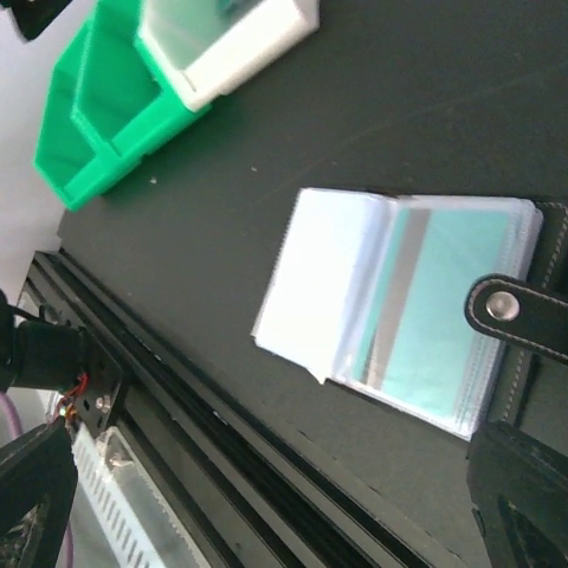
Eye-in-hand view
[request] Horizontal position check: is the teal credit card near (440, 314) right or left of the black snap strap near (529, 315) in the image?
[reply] Left
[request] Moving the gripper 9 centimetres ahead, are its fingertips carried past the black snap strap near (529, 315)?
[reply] Yes
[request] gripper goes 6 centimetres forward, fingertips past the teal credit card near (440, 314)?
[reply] No
